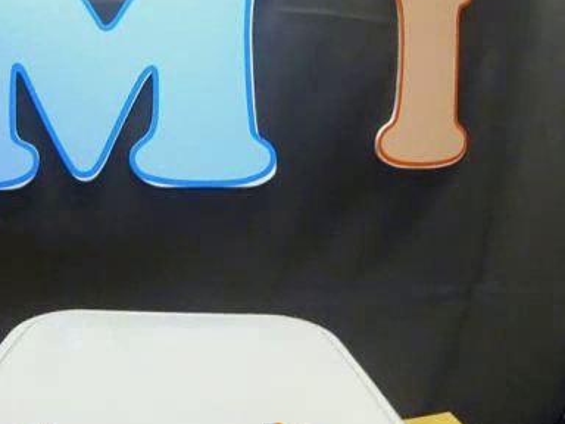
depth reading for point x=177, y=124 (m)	0.430
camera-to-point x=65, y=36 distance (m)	0.386
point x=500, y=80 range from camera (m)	0.575
